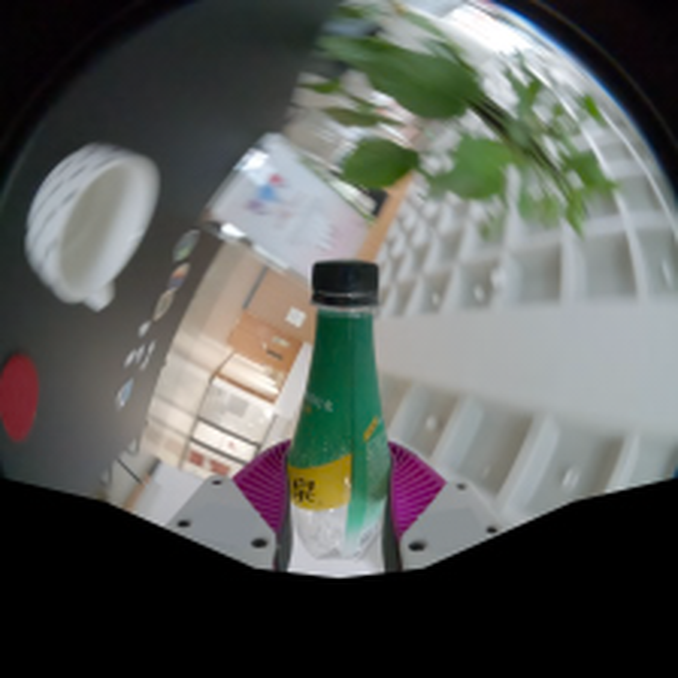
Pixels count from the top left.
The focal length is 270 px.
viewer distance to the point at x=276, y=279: 6.73 m
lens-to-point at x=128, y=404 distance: 0.43 m
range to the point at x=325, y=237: 0.55 m
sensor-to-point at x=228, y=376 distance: 6.55 m
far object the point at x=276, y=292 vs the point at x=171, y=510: the point at x=276, y=292
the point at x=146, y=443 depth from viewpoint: 2.30 m
